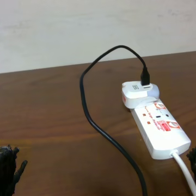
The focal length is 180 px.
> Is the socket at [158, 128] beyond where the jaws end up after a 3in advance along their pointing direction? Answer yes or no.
Yes
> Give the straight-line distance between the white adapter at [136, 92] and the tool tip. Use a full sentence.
The distance from the fingertips to the white adapter at [136, 92] is 24.8cm.
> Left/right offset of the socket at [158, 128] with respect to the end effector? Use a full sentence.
The lateral offset of the socket at [158, 128] from the gripper fingertips is 9.5cm right.
